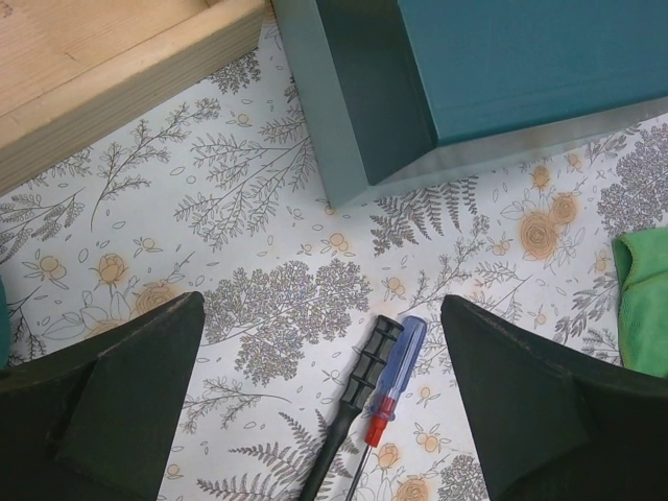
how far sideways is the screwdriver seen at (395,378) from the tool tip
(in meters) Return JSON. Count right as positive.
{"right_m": 0.054}
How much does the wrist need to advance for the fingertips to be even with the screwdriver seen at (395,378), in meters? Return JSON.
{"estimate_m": 0.046}
